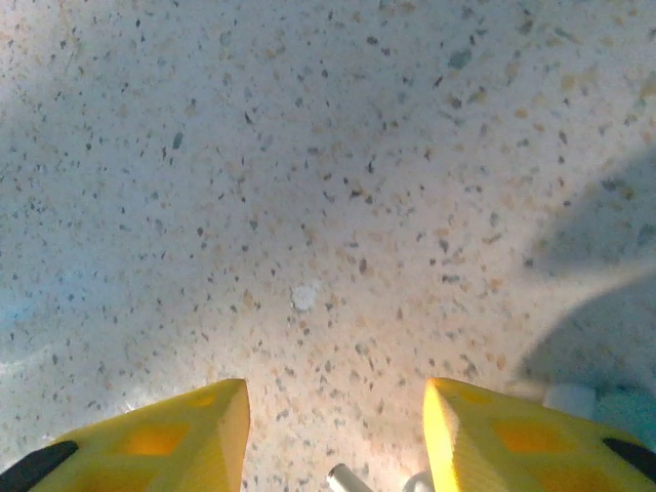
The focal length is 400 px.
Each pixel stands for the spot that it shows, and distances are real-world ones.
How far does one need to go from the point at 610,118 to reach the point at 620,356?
5.0 centimetres

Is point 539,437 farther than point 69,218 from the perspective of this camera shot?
No

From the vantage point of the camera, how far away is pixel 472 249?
0.310 feet

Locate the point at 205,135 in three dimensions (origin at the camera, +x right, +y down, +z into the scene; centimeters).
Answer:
(-3.8, -3.5, 12.2)

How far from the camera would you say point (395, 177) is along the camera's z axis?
10.0 cm

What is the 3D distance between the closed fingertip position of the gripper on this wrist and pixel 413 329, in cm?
2.6

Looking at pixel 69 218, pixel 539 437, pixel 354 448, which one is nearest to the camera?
pixel 539 437

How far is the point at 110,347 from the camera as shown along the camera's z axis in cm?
14.6

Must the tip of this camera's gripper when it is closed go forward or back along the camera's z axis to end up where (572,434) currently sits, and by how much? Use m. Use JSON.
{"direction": "back", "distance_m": 0.029}

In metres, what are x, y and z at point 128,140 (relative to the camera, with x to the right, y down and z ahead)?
(-0.068, -0.037, 0.135)

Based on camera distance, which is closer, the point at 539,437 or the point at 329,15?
the point at 539,437

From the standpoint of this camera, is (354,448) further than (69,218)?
No

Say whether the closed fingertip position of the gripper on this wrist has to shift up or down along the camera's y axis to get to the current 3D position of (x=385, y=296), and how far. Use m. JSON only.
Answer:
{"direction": "up", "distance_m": 0.023}

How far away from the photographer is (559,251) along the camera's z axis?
0.087m

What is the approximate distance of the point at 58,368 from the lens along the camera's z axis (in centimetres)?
15.9

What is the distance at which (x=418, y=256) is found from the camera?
0.100m

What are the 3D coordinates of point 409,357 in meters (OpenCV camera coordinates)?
(0.020, 0.027, 0.102)

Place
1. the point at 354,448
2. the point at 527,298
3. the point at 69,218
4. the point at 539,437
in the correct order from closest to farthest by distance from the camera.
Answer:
the point at 539,437, the point at 527,298, the point at 354,448, the point at 69,218

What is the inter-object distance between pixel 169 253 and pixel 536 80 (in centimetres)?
11.4

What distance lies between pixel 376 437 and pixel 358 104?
0.289 ft

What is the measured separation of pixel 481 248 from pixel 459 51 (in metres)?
0.046

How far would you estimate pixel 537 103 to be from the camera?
87mm

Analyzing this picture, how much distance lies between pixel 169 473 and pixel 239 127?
91 mm

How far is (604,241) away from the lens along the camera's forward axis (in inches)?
3.30

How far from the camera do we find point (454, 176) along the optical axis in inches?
3.73

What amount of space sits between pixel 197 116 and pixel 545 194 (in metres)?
0.099

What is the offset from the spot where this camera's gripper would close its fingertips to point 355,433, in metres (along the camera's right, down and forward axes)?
(0.006, 0.016, 0.017)
